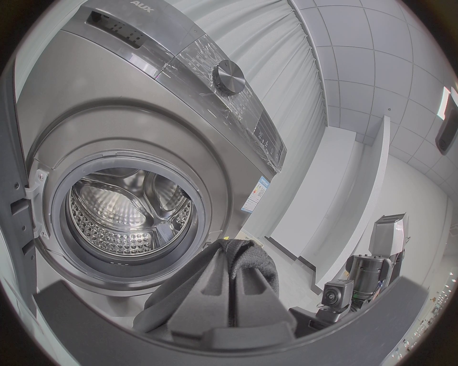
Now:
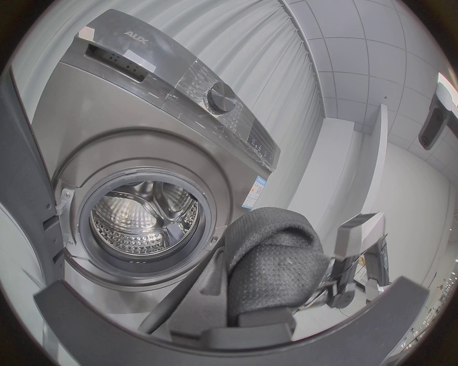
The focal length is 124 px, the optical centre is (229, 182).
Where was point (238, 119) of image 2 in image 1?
[245, 105]
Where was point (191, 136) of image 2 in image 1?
[188, 117]
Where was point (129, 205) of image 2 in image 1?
[118, 199]
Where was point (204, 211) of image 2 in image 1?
[197, 212]
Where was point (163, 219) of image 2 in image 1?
[153, 218]
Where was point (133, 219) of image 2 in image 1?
[122, 215]
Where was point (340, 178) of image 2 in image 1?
[339, 188]
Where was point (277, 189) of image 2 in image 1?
[275, 195]
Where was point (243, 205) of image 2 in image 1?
[243, 208]
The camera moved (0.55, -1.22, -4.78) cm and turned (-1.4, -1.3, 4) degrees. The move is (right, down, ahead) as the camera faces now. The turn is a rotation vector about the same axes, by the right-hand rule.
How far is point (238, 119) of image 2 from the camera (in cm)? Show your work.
Match in image 1: (245, 105)
Lens distortion: too large to triangulate
Depth: about 25.4 cm
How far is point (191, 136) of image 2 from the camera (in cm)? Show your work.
Match in image 1: (188, 117)
Lens distortion: too large to triangulate
Depth: about 21.1 cm
